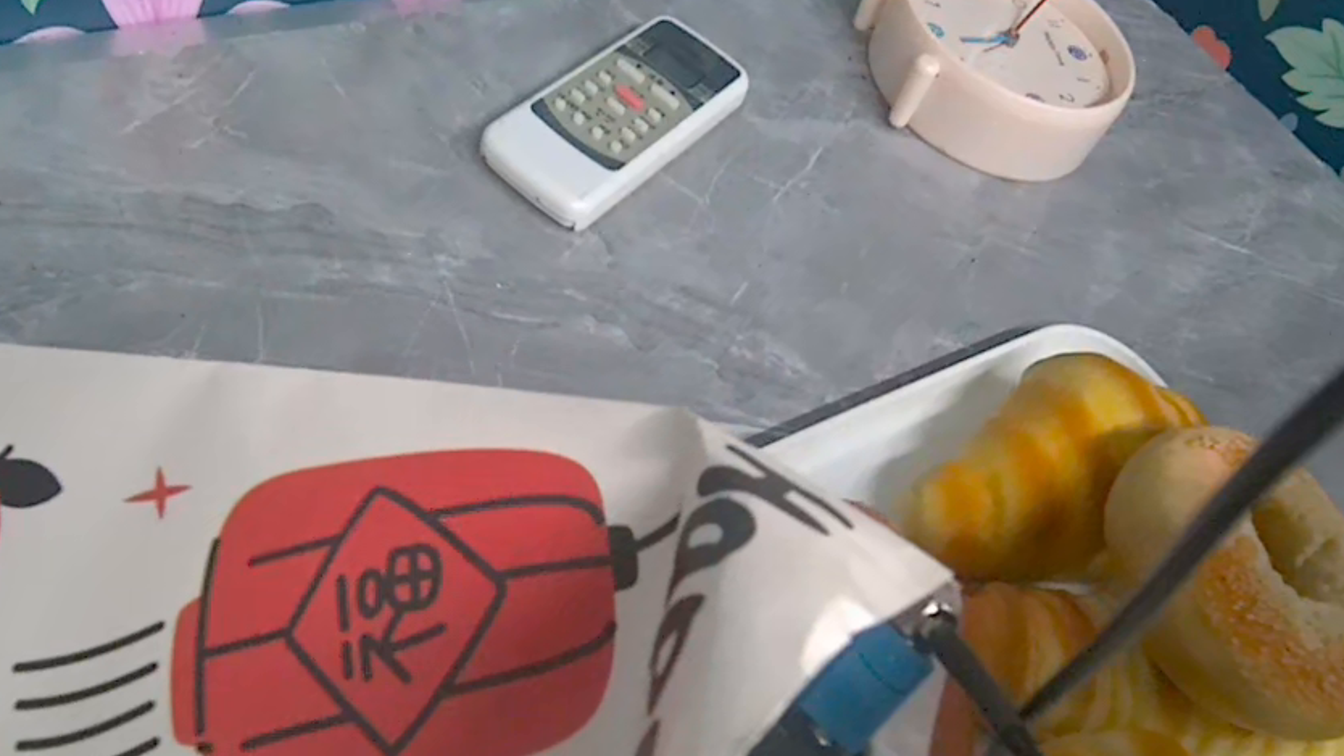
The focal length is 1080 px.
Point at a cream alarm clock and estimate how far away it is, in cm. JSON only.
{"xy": [996, 50], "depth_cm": 51.7}
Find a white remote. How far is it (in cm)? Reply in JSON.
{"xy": [609, 124], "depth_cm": 44.3}
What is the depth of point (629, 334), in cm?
40.6
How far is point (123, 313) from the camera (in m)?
0.35
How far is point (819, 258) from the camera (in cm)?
45.4
